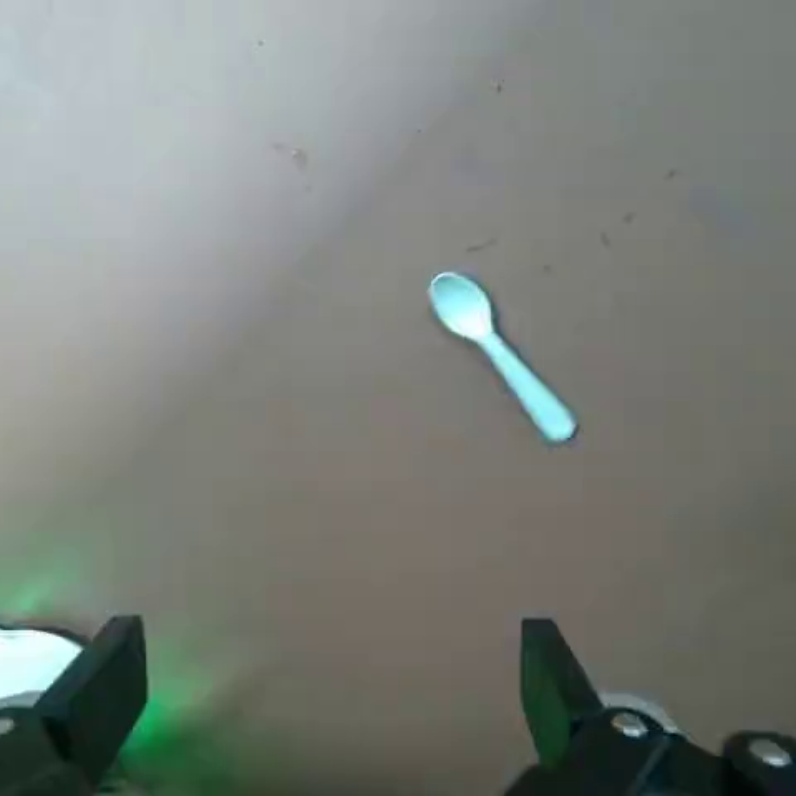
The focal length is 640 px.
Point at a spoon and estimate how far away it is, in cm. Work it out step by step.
Location: (461, 305)
Edge pixels: (435, 277), (575, 430)
Apparent span = sqrt((575 - 435)**2 + (430 - 277)**2) = 207 px
True span ~ 15.5 cm
Distance from the camera = focal length * true span / apparent span = 640 * 15.5 / 207 = 47.9 cm
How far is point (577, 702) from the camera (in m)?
0.10
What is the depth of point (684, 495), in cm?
48.9
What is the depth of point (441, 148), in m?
0.42
